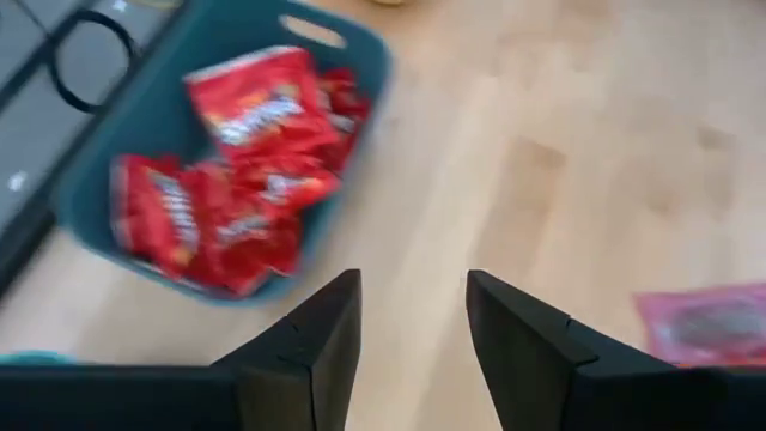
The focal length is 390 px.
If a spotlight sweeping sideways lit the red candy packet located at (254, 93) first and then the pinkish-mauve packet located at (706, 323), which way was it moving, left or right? Right.
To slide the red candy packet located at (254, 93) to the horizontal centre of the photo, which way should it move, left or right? Right.
